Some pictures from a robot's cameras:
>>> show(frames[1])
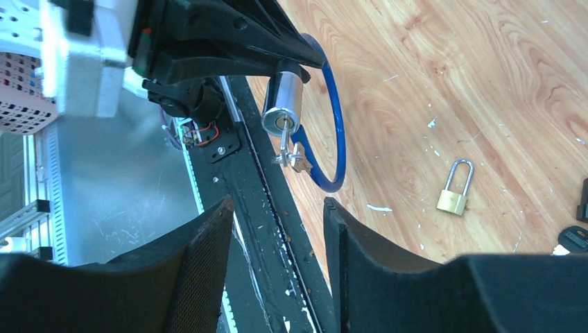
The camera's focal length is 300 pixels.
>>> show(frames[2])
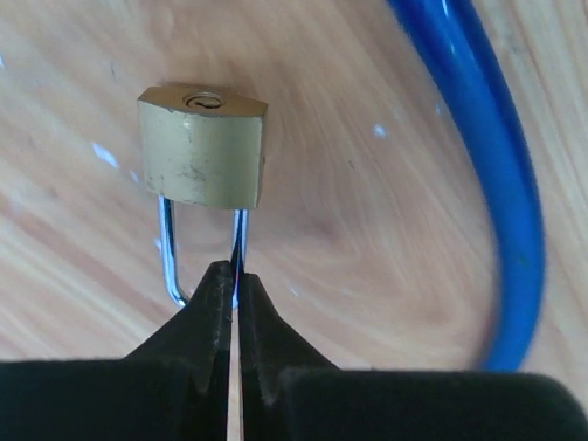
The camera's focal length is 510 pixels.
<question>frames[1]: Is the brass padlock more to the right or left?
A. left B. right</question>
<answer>B</answer>
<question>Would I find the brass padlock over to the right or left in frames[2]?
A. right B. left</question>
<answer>B</answer>
